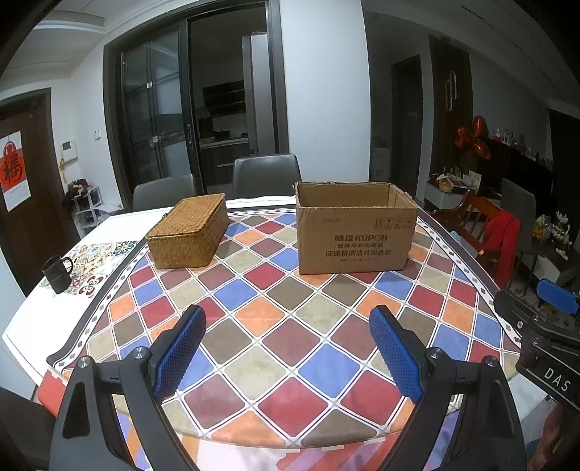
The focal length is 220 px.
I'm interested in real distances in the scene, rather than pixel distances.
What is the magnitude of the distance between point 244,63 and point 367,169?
1.310 meters

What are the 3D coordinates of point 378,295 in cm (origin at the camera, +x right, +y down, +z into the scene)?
(17.3, 9.3, 39.0)

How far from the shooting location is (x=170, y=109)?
1362 mm

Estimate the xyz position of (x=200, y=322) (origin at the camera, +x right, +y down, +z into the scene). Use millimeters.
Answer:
(-44, 39, 103)

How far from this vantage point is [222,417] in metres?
0.214

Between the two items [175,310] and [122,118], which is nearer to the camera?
[175,310]

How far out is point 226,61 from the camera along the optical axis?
256.2 cm

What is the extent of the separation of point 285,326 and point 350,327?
107 millimetres

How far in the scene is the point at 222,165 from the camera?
11.149 feet

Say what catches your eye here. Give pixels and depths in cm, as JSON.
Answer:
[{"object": "table", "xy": [253, 369], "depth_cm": 28.1}, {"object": "woven basket", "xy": [188, 232], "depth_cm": 45.3}, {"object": "open cardboard box", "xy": [353, 226], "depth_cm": 38.6}]

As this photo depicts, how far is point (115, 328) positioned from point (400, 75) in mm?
4052

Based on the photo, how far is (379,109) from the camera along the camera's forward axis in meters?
2.999

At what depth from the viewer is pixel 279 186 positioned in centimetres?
121.7

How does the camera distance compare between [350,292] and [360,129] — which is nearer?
[350,292]

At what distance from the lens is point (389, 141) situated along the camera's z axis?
125.79 inches

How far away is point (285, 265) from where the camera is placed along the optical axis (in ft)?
1.608

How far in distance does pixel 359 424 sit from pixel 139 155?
2.203 metres

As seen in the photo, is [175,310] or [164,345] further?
[175,310]
